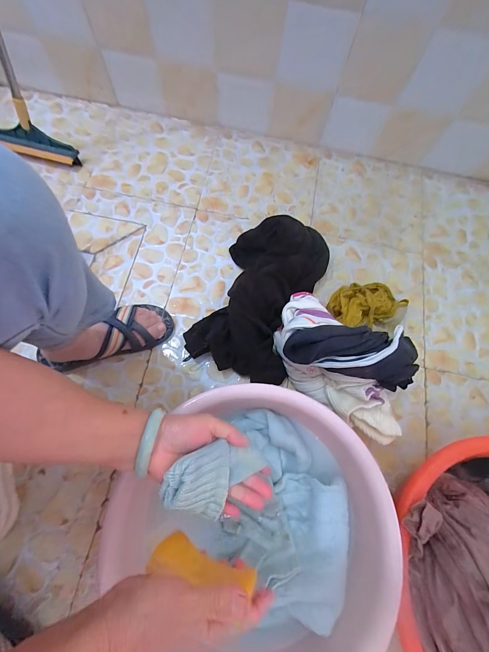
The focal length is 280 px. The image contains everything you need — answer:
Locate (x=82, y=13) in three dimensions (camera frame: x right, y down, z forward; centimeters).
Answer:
(-35.5, -68.6, 61.8)

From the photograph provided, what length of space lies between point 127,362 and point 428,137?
36.41 inches

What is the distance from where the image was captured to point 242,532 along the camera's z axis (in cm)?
43.5

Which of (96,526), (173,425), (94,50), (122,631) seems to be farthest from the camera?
(94,50)

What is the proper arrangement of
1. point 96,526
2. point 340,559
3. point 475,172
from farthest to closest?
point 475,172
point 96,526
point 340,559

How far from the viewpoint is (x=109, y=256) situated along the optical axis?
0.687m

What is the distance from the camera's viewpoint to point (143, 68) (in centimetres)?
71.9

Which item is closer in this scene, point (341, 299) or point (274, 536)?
point (274, 536)

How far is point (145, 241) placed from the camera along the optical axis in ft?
2.250

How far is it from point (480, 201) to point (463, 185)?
0.212ft

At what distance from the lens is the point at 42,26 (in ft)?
2.199

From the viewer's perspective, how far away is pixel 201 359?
0.606 m

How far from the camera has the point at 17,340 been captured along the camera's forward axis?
9.73 inches

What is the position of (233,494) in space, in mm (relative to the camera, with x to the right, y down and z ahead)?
(-13, 201, 336)

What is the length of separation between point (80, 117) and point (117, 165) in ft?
0.716

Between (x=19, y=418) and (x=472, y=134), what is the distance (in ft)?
3.482

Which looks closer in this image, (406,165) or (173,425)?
(173,425)

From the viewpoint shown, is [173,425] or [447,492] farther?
[447,492]

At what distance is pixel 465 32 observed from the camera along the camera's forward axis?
1.821 ft

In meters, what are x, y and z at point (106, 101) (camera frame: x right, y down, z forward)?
(-0.388, -0.632, 0.792)

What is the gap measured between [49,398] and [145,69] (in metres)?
0.862

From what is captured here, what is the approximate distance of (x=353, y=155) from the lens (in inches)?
31.25

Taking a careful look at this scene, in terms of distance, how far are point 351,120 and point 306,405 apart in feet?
2.378
